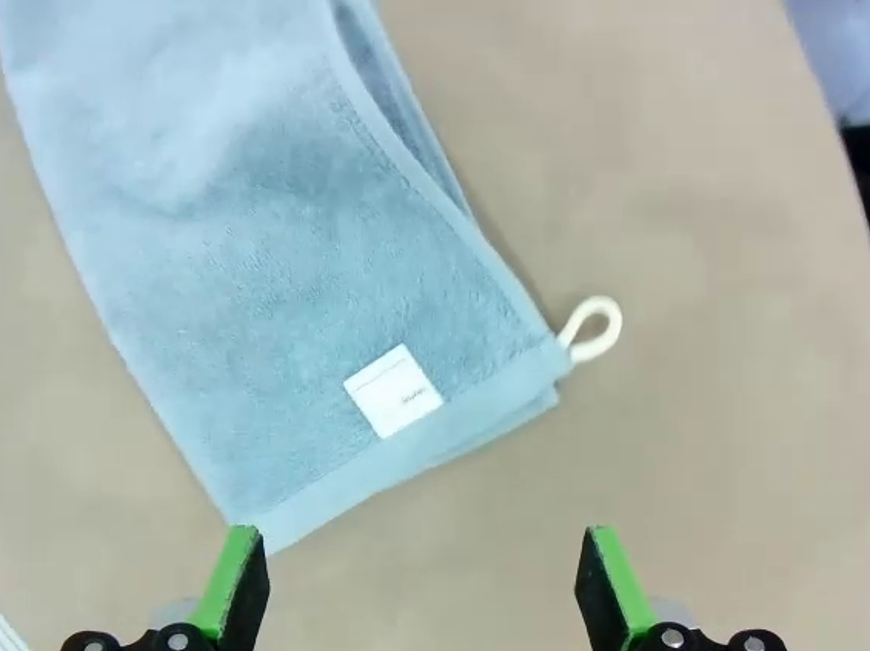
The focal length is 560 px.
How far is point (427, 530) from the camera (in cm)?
26.4
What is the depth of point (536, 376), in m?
0.24
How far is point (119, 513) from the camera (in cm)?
26.0
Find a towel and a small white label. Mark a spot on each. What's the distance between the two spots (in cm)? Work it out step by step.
Towel: pixel (310, 308), depth ≈ 23.4 cm
Small white label: pixel (393, 391), depth ≈ 24.5 cm
Offset across the image ≈ 5.0 cm
Depth offset = 24.5 - 23.4 = 1.1 cm
Total distance = sqrt(offset across the image^2 + depth offset^2) = sqrt(5.0^2 + 1.1^2) = 5.1 cm
